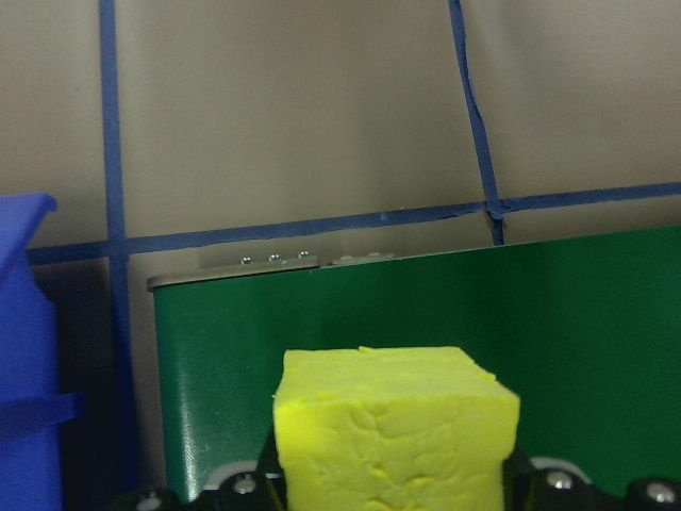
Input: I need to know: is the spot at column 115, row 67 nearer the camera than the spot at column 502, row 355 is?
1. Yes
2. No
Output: 2. No
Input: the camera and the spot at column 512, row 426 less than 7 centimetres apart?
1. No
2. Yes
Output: 1. No
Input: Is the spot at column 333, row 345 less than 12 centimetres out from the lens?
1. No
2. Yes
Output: 1. No
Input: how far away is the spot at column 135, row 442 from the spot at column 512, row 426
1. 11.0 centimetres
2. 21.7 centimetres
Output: 2. 21.7 centimetres
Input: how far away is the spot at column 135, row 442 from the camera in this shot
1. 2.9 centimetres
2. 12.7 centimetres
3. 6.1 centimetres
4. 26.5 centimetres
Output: 4. 26.5 centimetres
